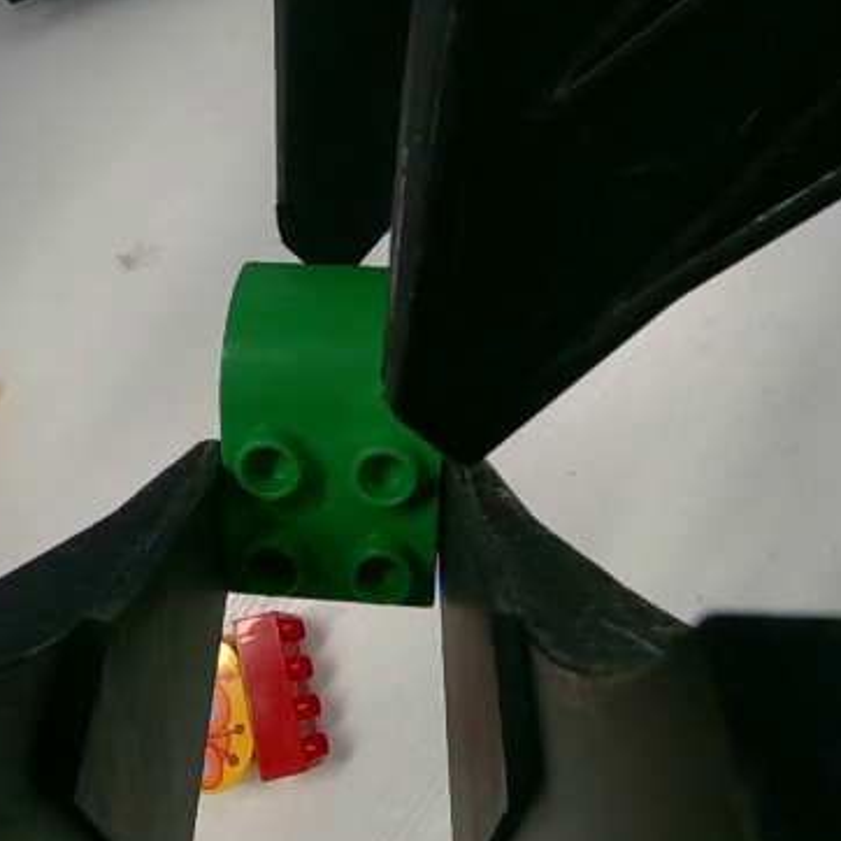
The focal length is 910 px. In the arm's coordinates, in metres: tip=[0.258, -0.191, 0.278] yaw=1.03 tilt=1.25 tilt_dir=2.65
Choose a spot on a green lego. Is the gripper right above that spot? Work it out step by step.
Green lego: pixel (333, 482)
Spot straight below the gripper: (329, 466)
Error right in the picture ≈ 0.005 m
Error up in the picture ≈ -0.008 m
Picture right, in the arm's axes = (cos(yaw), sin(yaw)) = (cos(1.03), sin(1.03)) = (0.515, 0.857)
Picture up, in the arm's axes = (-sin(yaw), cos(yaw)) = (-0.857, 0.515)
Move = error right × picture right + error up × picture up = 0.005 × (0.515, 0.857) + (-0.008) × (-0.857, 0.515) = (0.009, 0.000) m
Goal = tip + move = (0.258, -0.191) + (0.009, 0.000) = (0.267, -0.191) m
Distance to move = √(0.009² + 0.000²) = 0.009 m
Lined up (within 0.02 m)? 0.009 < 0.02, so yes
